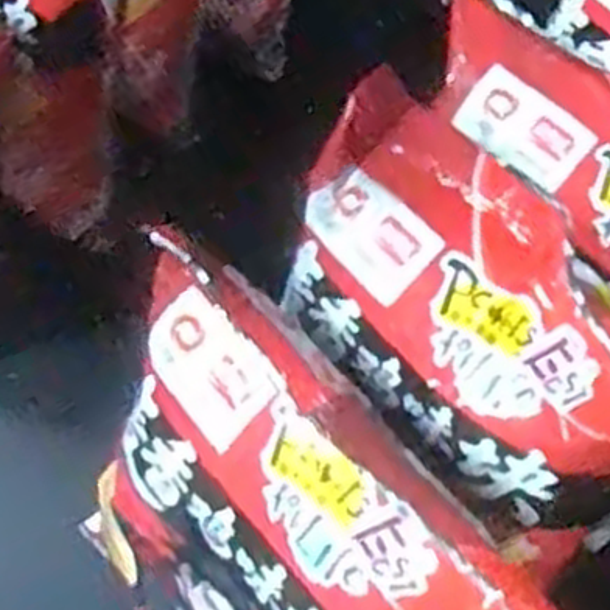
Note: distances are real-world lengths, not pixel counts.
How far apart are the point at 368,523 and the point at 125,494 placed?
0.267 ft

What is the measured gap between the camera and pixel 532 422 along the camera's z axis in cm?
30.0

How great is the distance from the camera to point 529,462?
30.4 cm

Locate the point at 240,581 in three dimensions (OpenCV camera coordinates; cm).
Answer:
(-1.7, 7.1, 30.7)

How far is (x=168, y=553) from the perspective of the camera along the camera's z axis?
327 millimetres

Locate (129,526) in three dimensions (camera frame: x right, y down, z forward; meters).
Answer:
(-0.050, 0.063, 0.336)

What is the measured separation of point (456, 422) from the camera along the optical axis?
0.313 meters

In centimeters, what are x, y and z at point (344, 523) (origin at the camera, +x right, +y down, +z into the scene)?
(0.9, 5.1, 27.9)

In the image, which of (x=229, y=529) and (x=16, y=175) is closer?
(x=229, y=529)

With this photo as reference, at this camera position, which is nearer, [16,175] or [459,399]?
[459,399]

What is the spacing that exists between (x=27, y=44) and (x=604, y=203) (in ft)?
0.619

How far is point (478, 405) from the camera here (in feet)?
0.999

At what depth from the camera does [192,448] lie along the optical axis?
30.2 centimetres

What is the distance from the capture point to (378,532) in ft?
0.902

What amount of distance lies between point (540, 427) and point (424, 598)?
0.055m

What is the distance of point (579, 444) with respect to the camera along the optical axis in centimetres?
29.5

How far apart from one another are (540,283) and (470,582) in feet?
0.266

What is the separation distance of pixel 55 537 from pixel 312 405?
0.933 ft

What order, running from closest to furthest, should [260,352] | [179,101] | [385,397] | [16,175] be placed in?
1. [260,352]
2. [385,397]
3. [16,175]
4. [179,101]

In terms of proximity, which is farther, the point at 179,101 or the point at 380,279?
the point at 179,101

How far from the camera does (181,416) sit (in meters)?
0.302

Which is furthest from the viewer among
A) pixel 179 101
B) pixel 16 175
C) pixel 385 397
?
pixel 179 101

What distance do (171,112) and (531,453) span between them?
237 mm
